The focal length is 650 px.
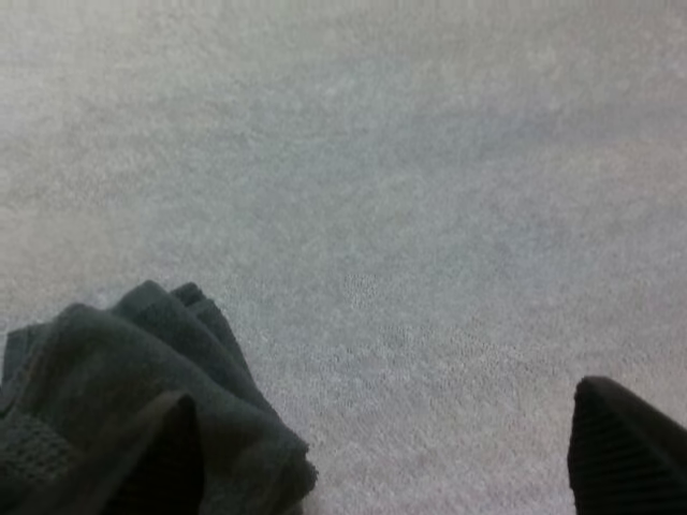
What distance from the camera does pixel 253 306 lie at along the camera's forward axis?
1.418 ft

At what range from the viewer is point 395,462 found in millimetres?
397

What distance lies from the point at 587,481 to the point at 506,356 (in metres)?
0.345

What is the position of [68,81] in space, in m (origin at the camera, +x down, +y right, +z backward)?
(-0.141, -0.216, -0.492)

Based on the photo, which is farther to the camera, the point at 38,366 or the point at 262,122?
the point at 262,122

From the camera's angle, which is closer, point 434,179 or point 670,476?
point 670,476

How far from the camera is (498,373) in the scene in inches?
16.76

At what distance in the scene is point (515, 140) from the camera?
50.6cm

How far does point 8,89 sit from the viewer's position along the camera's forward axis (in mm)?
485

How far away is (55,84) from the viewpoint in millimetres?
491

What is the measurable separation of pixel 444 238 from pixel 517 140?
0.353 feet

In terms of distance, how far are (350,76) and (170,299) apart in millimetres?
242

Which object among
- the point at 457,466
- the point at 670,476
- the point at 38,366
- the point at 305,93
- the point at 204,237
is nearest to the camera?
the point at 670,476

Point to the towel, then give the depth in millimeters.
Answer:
(102, 376), 342 millimeters

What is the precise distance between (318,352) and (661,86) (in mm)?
363

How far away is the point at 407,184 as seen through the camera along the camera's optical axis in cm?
48.2

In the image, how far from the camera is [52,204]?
45.0 cm

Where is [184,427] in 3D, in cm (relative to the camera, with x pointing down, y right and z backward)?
(2.3, -2.6, -9.7)
